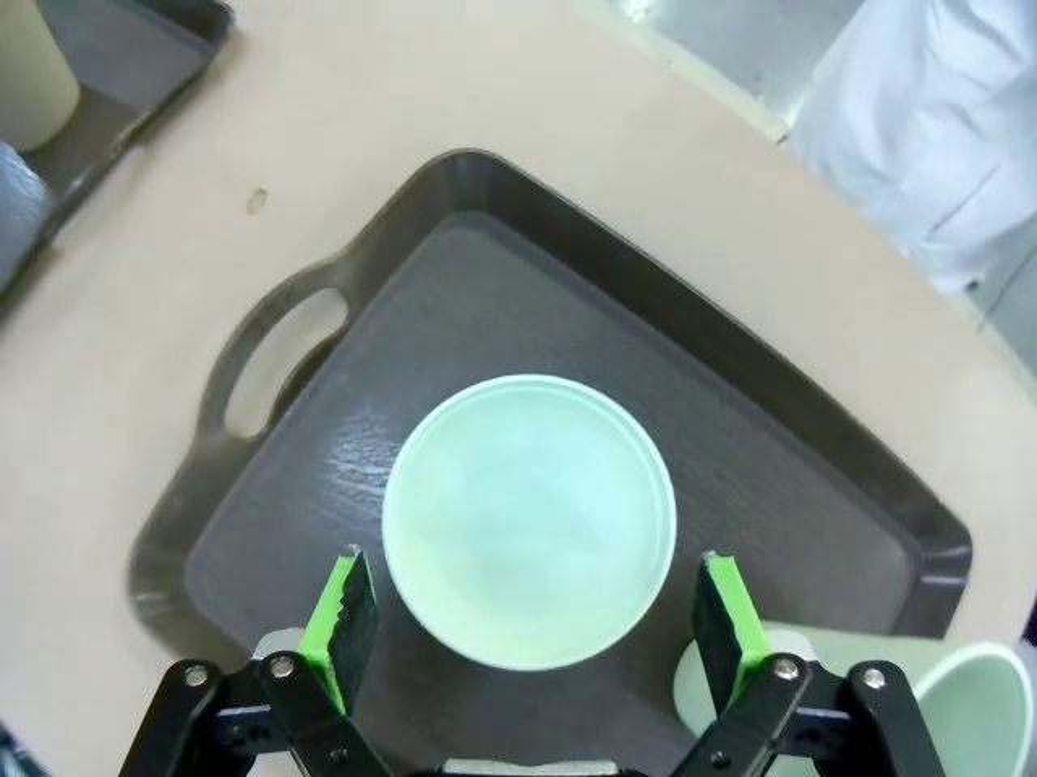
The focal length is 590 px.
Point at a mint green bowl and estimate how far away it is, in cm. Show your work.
Pixel: (530, 518)
Endpoints: (529, 374), (529, 670)
Size in the image = 670 - 374 = 296 px
Physical size ≈ 11.3 cm
Distance from the camera = focal length * physical size / size in the image = 590 * 11.3 / 296 = 22.5 cm
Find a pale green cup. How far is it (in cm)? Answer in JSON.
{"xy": [956, 713], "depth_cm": 15.3}
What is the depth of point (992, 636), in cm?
29.2
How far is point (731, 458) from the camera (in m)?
0.283
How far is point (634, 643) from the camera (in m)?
0.263
